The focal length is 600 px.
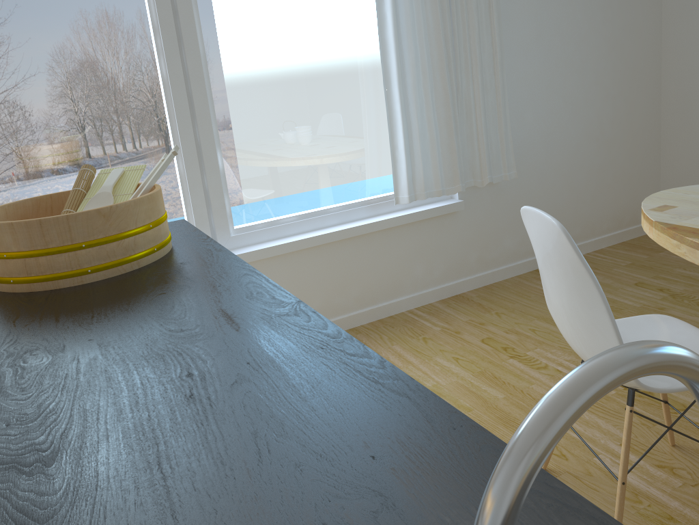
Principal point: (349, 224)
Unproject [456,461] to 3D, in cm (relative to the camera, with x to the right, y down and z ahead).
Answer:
(9, 20, 51)

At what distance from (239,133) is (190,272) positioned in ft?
5.81

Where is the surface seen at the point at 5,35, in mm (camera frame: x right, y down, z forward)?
(-1333, -732, 2343)

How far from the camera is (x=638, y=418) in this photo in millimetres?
2125

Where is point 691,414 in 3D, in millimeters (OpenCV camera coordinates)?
(1195, 665, 2114)

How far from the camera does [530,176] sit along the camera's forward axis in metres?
3.58

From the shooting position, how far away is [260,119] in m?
2.87

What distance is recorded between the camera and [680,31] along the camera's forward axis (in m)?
3.79

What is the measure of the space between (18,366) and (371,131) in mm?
2495

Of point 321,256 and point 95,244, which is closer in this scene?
point 95,244

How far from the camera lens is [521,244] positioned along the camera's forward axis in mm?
3638

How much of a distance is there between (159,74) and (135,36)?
18 cm

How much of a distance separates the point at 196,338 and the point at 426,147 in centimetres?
239

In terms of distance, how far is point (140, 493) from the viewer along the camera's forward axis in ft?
1.71

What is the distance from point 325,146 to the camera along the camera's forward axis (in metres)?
3.04

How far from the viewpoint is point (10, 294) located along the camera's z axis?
1145 mm

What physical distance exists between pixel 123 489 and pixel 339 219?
260 centimetres

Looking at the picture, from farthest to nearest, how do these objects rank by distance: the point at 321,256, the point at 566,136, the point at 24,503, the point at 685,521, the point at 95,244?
the point at 566,136, the point at 321,256, the point at 685,521, the point at 95,244, the point at 24,503

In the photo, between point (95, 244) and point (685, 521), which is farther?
point (685, 521)

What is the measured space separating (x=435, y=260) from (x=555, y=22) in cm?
154

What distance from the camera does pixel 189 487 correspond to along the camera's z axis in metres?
0.52

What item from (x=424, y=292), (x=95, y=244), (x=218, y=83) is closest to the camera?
(x=95, y=244)

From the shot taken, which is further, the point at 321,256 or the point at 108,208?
the point at 321,256
